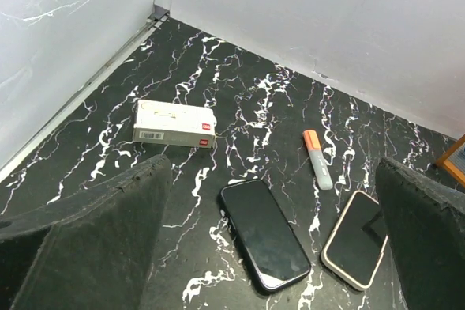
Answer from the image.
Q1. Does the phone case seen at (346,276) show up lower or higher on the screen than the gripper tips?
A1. lower

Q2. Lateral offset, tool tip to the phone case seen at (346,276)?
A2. 9.1 centimetres right

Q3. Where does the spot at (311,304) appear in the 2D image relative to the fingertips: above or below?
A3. below

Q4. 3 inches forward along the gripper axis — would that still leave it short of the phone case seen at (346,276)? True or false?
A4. false

